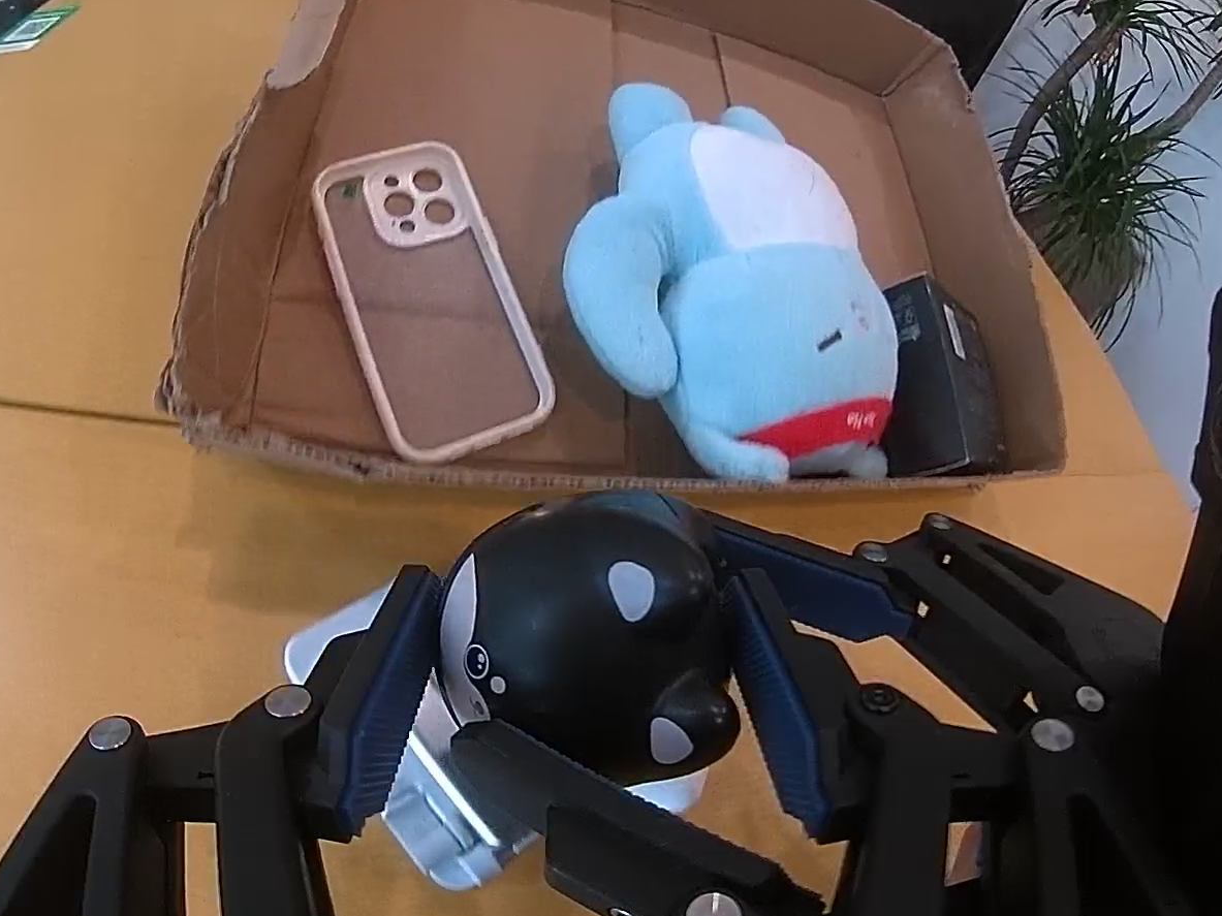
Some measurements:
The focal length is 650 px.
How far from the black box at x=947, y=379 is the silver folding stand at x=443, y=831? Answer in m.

0.290 meters

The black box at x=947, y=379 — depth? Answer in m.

0.279 meters

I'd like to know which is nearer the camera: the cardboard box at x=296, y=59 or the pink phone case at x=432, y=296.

the cardboard box

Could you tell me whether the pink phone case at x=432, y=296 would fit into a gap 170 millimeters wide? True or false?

true

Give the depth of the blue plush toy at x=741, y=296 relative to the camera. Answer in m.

0.248 meters

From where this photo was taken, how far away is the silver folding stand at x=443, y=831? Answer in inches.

6.6 inches

